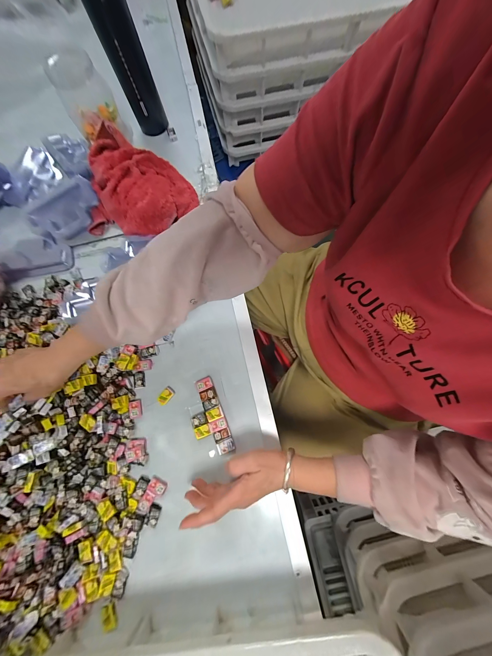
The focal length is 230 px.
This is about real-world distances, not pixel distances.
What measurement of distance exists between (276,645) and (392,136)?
0.481 meters

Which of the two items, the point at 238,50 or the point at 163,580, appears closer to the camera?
the point at 163,580

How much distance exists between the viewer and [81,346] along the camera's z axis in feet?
0.954

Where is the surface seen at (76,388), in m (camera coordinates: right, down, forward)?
(-0.265, 0.095, 0.360)

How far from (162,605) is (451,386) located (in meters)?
0.472

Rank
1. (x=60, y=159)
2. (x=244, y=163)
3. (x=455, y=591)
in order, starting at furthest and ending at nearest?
1. (x=244, y=163)
2. (x=60, y=159)
3. (x=455, y=591)

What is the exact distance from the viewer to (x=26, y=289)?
0.439 m

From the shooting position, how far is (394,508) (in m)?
0.247

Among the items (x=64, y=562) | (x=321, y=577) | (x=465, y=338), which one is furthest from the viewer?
(x=321, y=577)

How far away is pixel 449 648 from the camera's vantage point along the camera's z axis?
0.233m

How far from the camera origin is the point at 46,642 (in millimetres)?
307

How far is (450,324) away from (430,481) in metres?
0.188

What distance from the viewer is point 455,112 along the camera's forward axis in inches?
4.86

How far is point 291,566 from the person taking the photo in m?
0.321

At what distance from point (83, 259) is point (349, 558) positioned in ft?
2.420

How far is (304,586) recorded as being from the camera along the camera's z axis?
31.4cm

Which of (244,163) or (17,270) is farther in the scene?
(244,163)

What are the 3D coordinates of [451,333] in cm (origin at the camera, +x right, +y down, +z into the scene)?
(17.0, 0.4, 19.0)

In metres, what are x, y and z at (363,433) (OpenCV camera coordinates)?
(0.197, 0.176, 0.385)

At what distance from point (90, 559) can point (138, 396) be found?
0.226 metres

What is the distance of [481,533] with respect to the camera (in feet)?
0.716

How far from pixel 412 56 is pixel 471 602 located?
0.525 m

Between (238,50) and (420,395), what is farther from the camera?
(238,50)
